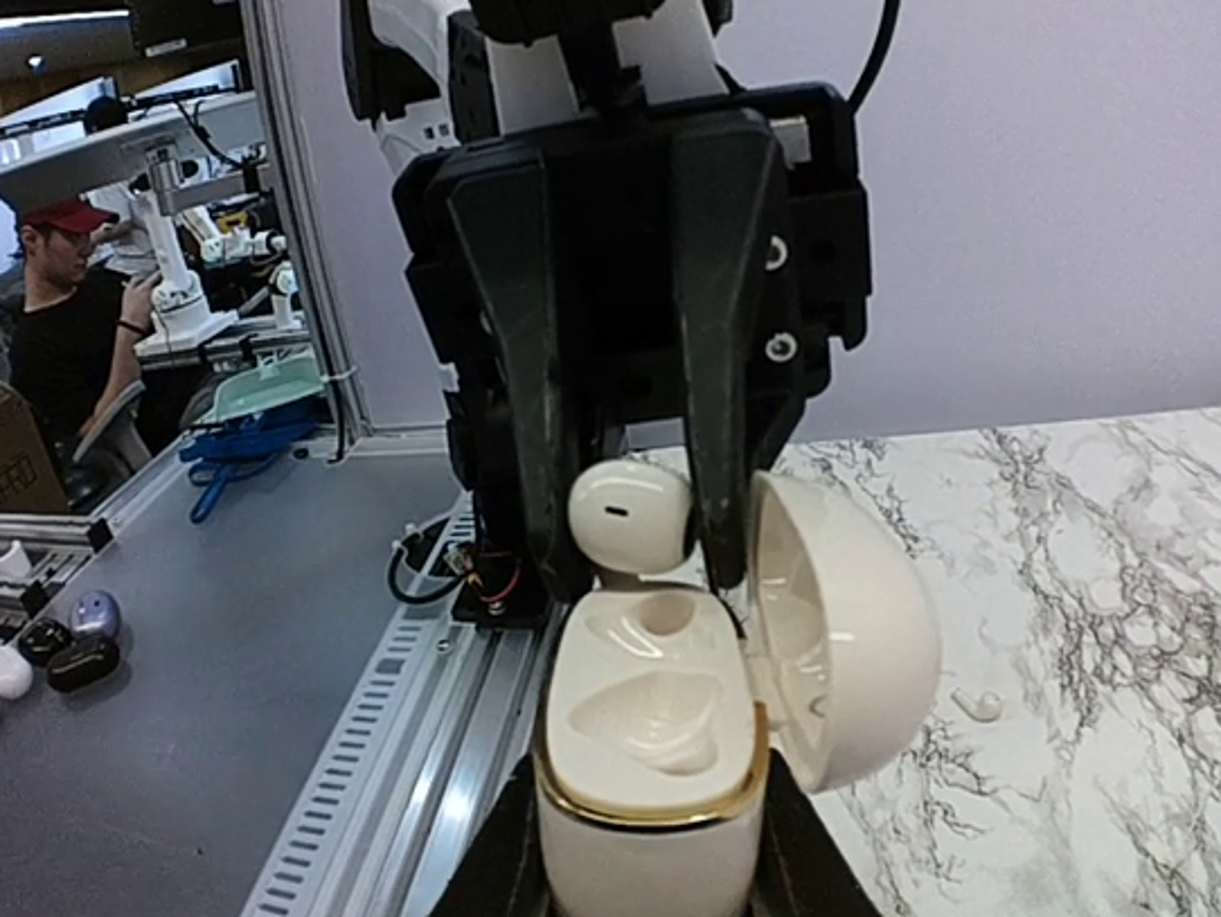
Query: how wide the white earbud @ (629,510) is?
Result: 1.6 centimeters.
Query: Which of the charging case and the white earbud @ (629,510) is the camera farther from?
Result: The white earbud.
